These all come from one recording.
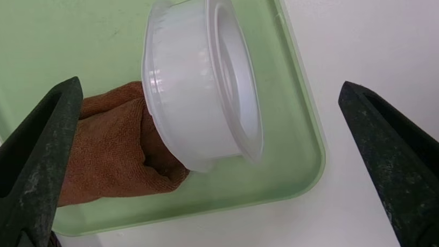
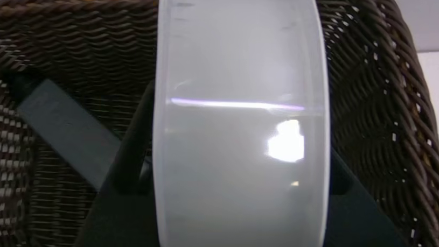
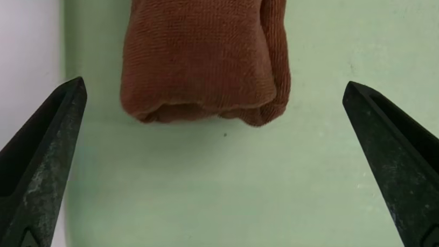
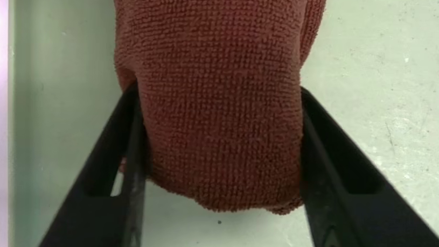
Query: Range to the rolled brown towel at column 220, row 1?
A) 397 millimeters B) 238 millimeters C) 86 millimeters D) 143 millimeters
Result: C
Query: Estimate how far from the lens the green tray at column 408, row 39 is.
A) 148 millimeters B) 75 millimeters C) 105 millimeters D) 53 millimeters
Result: A
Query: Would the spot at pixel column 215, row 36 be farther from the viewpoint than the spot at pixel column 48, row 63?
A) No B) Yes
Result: A
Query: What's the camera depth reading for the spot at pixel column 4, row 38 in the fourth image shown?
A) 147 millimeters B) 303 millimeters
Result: A
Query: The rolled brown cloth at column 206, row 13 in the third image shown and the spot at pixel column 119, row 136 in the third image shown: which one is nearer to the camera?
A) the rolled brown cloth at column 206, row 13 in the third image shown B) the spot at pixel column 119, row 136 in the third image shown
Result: A
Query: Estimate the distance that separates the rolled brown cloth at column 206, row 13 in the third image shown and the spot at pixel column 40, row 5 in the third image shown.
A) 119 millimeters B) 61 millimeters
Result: A
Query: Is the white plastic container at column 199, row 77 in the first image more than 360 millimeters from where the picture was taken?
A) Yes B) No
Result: B
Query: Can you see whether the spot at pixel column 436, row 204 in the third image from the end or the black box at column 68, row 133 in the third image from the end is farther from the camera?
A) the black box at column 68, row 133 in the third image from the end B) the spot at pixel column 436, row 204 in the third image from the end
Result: A
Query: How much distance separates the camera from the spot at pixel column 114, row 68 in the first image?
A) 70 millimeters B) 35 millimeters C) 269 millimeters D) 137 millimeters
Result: C
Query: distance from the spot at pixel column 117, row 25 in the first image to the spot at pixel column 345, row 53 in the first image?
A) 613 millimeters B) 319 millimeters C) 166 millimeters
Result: C
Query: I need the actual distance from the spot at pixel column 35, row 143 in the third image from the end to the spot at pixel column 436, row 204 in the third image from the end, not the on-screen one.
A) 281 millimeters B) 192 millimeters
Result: A
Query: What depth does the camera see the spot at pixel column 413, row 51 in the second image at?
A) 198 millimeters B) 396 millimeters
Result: A
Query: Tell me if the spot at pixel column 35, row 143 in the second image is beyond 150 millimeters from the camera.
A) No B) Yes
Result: B
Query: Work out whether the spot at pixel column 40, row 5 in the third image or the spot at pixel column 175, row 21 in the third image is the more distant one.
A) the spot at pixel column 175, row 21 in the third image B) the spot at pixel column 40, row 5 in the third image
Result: B
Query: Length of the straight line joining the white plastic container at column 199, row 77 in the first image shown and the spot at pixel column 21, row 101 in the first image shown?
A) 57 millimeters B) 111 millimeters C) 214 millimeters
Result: C
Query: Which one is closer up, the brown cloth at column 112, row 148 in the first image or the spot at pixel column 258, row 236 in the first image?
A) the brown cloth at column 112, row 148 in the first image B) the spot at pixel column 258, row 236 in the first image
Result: A
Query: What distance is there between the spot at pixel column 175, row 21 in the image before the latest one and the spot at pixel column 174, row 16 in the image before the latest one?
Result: 2 millimeters
